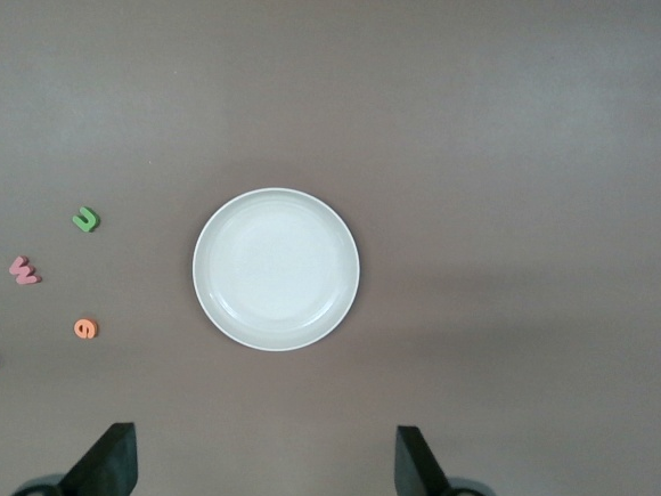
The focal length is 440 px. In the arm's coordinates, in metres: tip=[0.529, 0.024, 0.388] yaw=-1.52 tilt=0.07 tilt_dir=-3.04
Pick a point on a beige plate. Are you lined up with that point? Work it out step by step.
Beige plate: pixel (276, 268)
Where the gripper would land: (285, 264)
Gap right in the picture ≈ -0.011 m
Gap up in the picture ≈ -0.004 m
Picture right, in the arm's axes = (cos(yaw), sin(yaw)) = (cos(-1.52), sin(-1.52)) = (0.051, -0.999)
Picture up, in the arm's axes = (-sin(yaw), cos(yaw)) = (0.999, 0.051)
Move = gap right × picture right + gap up × picture up = -0.011 × (0.051, -0.999) + (-0.004) × (0.999, 0.051) = (-0.005, 0.011) m
Goal = tip + move = (0.529, 0.024) + (-0.005, 0.011) = (0.524, 0.035) m
Distance to move = √((-0.005)² + 0.011²) = 0.012 m
Lined up (within 0.02 m)? 0.012 < 0.02, so yes
